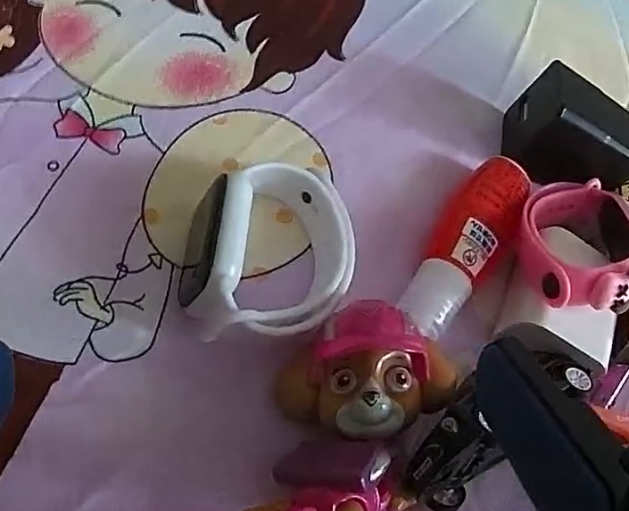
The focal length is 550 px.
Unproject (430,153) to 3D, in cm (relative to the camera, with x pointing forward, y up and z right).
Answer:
(20.7, 3.8, 4.6)

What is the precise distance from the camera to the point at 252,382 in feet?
0.533

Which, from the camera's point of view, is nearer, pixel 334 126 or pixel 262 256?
pixel 262 256

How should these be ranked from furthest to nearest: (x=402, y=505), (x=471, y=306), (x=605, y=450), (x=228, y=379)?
(x=471, y=306) > (x=228, y=379) > (x=402, y=505) > (x=605, y=450)

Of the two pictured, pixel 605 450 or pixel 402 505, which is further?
pixel 402 505

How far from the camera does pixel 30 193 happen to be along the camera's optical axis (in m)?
0.164

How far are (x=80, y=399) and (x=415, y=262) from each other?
0.118 metres

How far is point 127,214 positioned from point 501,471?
15.3 cm

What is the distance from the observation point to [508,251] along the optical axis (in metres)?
0.195

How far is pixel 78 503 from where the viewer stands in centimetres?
13.6

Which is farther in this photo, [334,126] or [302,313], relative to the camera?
[334,126]

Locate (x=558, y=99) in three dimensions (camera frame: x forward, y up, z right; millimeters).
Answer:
(184, 55, 92)

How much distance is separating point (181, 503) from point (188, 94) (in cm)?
14.0

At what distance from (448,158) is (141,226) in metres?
0.118

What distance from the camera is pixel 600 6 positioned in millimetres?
286

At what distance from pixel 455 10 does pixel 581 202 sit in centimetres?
11.5

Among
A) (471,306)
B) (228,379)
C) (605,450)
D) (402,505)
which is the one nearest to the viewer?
(605,450)

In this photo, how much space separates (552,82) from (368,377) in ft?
0.435

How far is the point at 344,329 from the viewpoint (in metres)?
0.145

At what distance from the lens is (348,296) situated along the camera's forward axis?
0.591ft

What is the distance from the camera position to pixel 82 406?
0.146 metres

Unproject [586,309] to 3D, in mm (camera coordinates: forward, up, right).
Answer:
(172, -21, 94)

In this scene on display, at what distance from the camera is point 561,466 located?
0.082m
